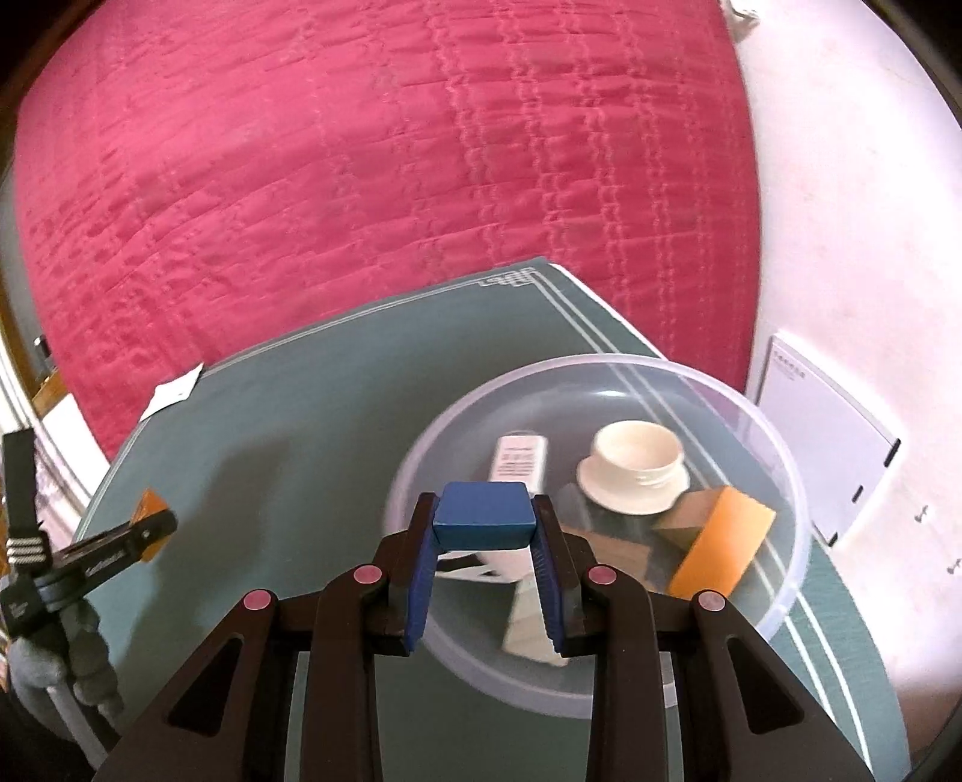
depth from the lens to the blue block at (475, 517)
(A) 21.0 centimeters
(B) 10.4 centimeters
B
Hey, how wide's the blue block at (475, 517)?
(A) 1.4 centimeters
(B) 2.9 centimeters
B
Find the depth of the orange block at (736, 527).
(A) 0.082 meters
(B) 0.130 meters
B
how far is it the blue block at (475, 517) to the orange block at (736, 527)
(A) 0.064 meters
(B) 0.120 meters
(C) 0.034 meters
B
